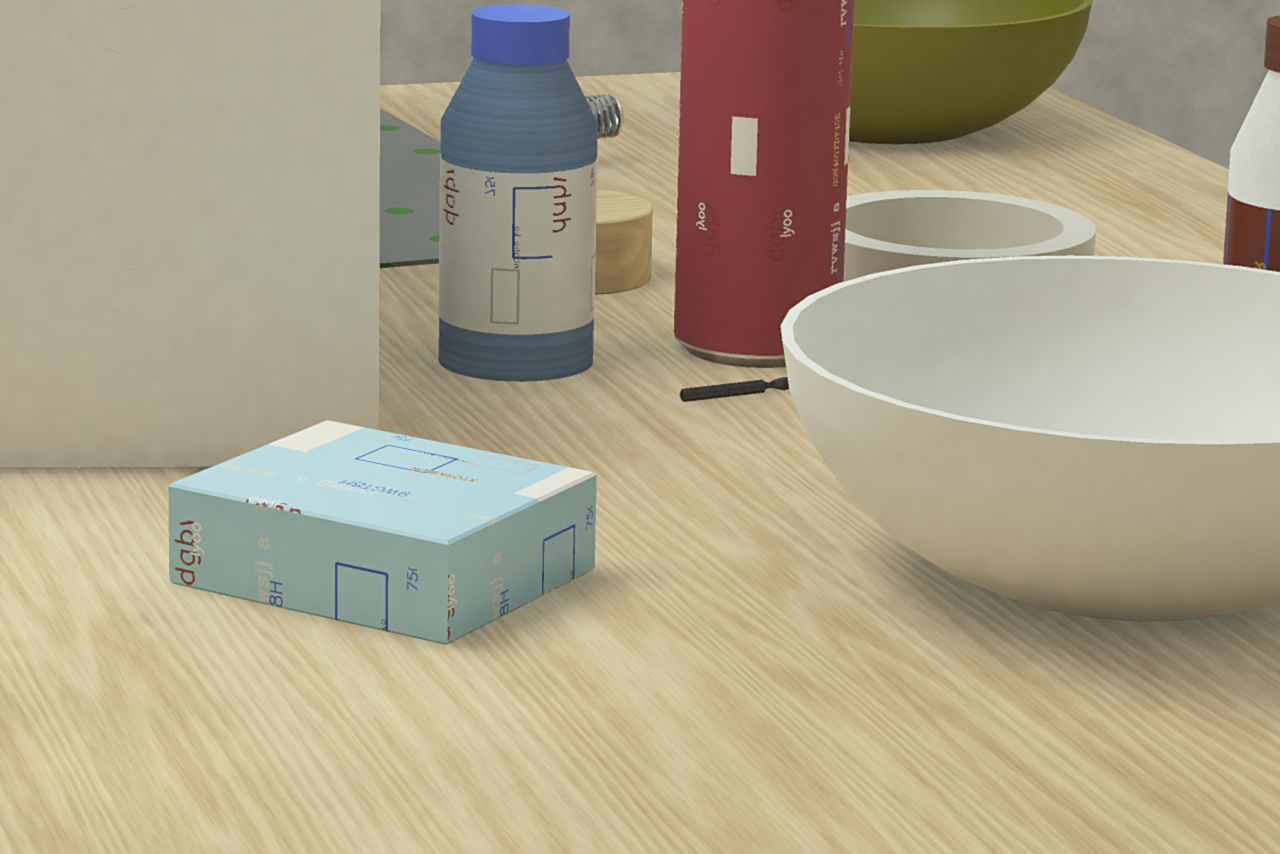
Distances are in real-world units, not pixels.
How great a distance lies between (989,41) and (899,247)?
0.240 metres

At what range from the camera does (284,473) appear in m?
0.998

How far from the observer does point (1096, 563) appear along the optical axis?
3.093ft

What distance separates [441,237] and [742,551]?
204 mm

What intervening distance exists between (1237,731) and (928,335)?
0.664 feet

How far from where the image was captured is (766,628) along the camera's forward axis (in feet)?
3.194

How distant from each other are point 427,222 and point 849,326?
0.350 m

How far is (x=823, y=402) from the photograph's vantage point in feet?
3.185

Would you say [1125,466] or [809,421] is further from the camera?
[809,421]

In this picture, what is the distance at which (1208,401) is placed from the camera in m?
1.083

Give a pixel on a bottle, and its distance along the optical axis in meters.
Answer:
(518, 204), 1.171 meters

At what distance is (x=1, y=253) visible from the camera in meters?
1.066

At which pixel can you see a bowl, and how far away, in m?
[1061,375], 1.089 m

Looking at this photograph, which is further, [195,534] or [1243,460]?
[195,534]

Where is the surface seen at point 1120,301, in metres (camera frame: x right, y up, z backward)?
(0.135, 0.035, -1.093)

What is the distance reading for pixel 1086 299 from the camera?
1.093 metres

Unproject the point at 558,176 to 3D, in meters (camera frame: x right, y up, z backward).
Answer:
(-0.025, 0.076, -1.172)

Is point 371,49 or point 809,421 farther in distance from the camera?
point 371,49

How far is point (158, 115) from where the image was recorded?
1.059 metres
